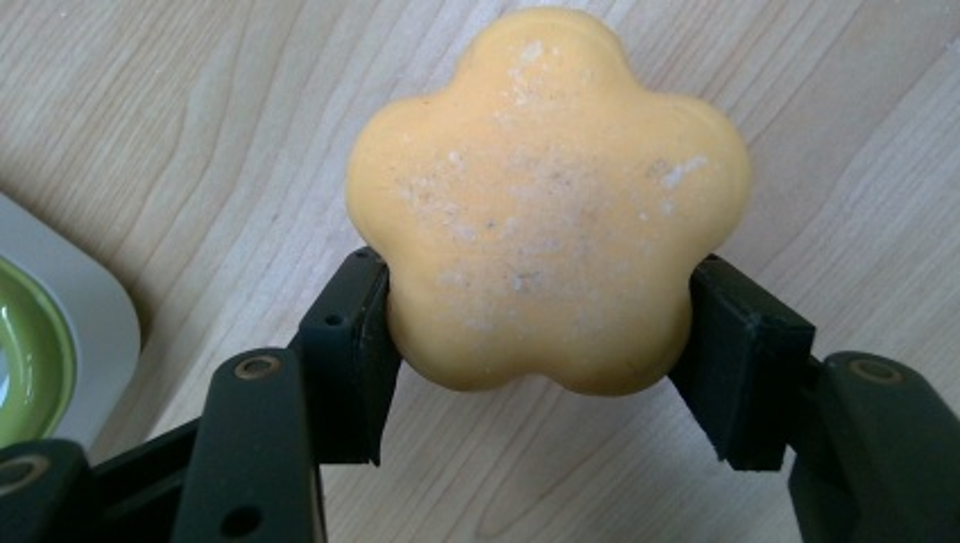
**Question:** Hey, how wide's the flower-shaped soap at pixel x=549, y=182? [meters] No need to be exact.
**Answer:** about 0.06 meters

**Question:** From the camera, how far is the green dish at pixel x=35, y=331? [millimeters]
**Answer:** about 102 millimeters

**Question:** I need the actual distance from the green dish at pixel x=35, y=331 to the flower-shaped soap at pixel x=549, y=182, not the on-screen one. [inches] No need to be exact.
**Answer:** about 4 inches

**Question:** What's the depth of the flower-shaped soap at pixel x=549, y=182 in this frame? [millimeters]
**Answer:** about 71 millimeters

